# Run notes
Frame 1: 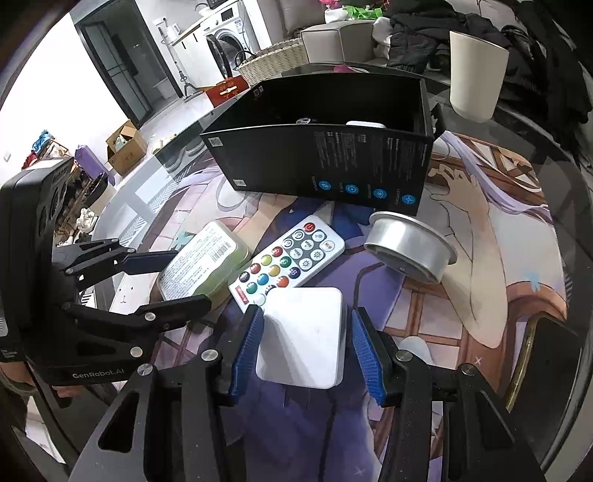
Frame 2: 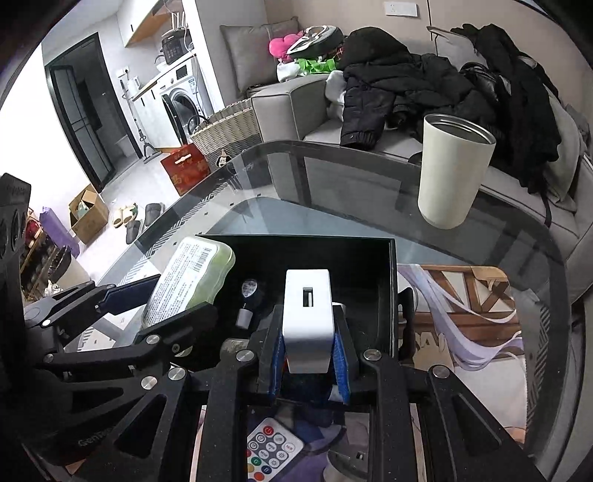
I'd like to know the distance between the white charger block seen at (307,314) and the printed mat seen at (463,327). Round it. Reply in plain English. As the crow flies, the white charger block seen at (307,314) to the printed mat seen at (463,327) is 17 cm.
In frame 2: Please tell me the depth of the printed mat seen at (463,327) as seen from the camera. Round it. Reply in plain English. The printed mat seen at (463,327) lies at roughly 17 cm from the camera.
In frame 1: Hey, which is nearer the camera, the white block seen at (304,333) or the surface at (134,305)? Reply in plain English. Of the white block seen at (304,333) and the surface at (134,305), the lower depth value goes to the white block seen at (304,333).
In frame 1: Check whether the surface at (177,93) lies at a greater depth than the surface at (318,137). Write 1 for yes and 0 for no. 1
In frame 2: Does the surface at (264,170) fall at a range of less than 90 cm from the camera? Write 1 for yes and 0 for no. 1
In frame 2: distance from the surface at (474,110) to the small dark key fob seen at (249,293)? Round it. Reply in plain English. Measured in 3D, the distance from the surface at (474,110) to the small dark key fob seen at (249,293) is 70 cm.
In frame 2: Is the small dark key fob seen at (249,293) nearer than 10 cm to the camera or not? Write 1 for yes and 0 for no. 0
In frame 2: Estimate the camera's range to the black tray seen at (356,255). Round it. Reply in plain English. The distance between the lens and the black tray seen at (356,255) is 17 cm.
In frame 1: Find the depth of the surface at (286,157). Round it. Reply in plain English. The surface at (286,157) has a depth from the camera of 16 cm.
